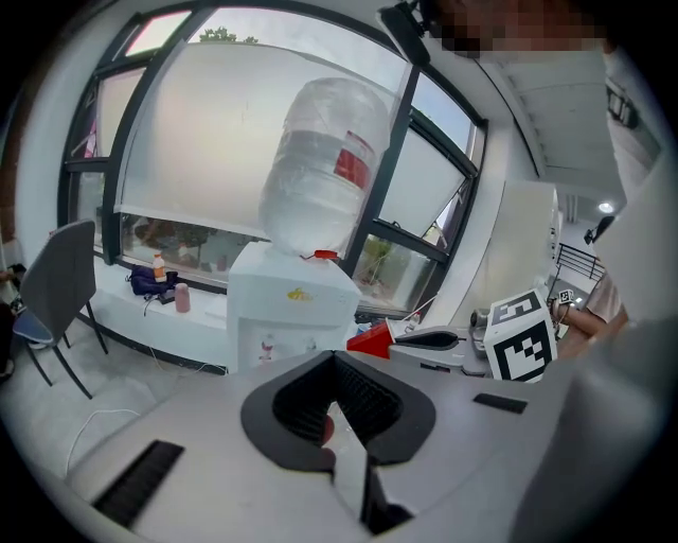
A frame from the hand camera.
Prompt: Where along the depth axis is the point at (346, 369), counting from the camera? Measure in millimeters.
Response: Around 89 millimetres

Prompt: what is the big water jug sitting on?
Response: a water dispenser

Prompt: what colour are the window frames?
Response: black

Prompt: Of the two, the point at (449, 175) and the cup @ (371, 339), which one is farther back?
Response: The point at (449, 175)

Prompt: Report the depth value at the point at (252, 296). Measure in millimeters.
Response: Around 286 millimetres

Prompt: Guess how far the point at (217, 219) is from the lens. Measure in millimeters.
Response: Around 759 millimetres

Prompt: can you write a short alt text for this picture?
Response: fisheye view past a black gripper towards a water dispenser in front of large windows, with a chair off to the left.

